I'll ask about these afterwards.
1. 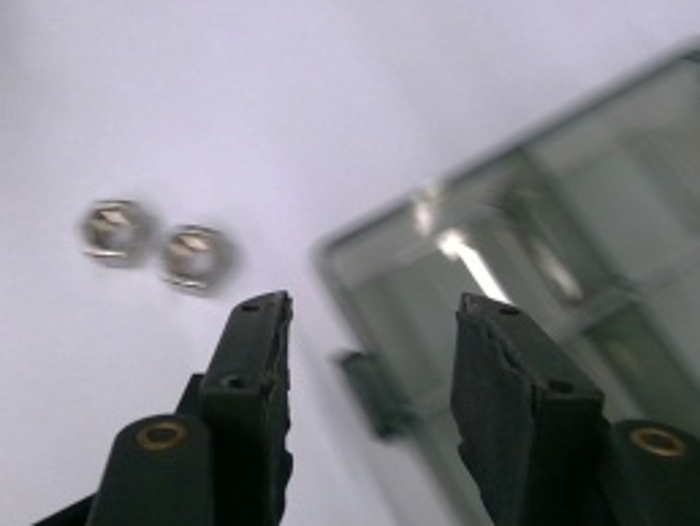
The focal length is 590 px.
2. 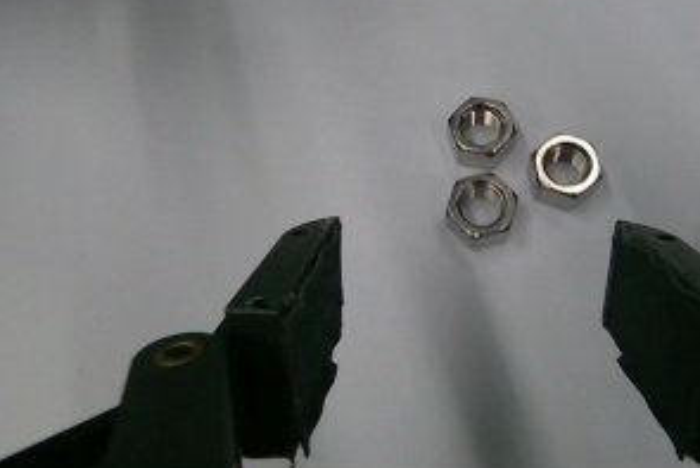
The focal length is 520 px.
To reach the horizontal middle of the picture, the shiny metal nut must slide left.
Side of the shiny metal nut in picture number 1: left.
